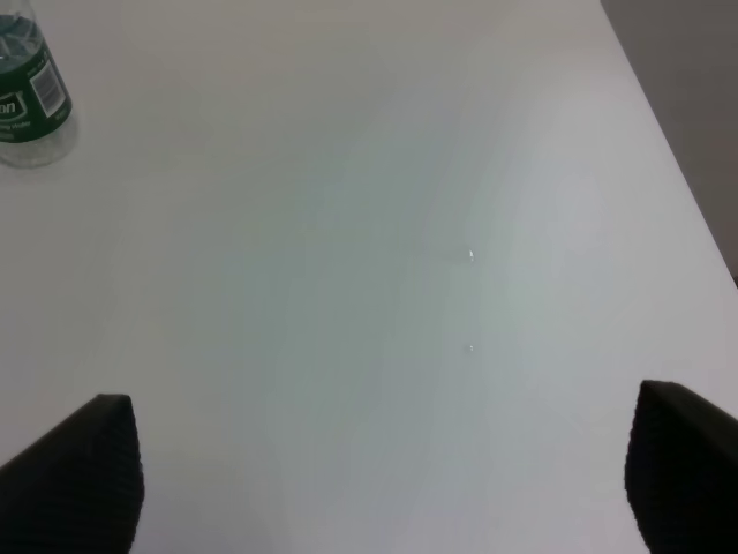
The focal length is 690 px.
Ignoring sideways offset, the bottle is ahead of the fingertips along the approach axis by 34 cm.
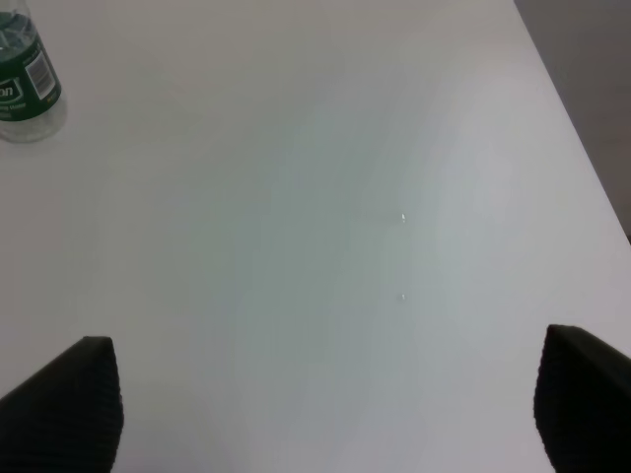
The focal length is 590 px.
Ignoring sideways offset, the bottle is ahead of the fingertips along the approach axis by 35 cm.
